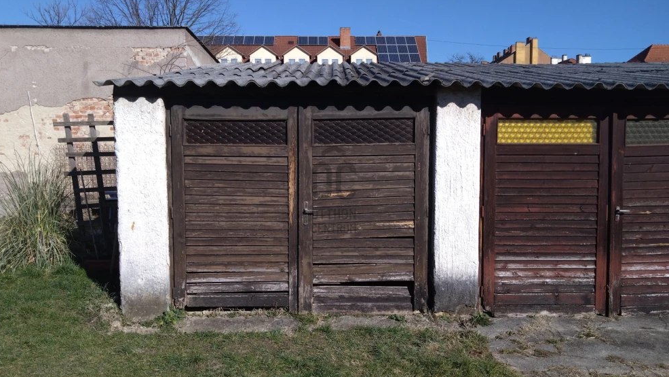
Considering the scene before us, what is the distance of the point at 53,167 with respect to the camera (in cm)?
717

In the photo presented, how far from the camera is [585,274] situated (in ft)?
16.8

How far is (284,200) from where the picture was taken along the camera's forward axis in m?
5.10

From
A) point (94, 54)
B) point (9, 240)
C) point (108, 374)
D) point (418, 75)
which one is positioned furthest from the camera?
point (94, 54)

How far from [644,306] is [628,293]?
8.7 inches

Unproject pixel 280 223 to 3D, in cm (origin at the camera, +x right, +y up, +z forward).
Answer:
(-58, -37, 511)

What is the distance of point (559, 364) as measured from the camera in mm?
4044

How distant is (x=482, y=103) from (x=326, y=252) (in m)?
2.31

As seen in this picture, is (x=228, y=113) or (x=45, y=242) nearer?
(x=228, y=113)

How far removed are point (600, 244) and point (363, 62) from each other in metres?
4.22

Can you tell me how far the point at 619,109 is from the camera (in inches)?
198

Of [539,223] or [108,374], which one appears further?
[539,223]

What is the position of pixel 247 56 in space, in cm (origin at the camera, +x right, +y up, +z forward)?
(-585, 895, 3210)

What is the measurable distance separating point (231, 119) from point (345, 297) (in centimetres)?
226

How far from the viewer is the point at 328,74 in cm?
535

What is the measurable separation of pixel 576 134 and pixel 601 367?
2371 mm

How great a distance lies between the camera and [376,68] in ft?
19.9

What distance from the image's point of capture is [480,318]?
497 cm

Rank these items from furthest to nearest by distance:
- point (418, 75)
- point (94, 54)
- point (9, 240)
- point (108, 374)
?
point (94, 54) > point (9, 240) > point (418, 75) > point (108, 374)

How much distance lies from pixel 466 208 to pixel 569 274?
4.41 ft

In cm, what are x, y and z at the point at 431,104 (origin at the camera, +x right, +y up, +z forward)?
(104, 89, 508)

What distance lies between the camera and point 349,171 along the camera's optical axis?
509 cm
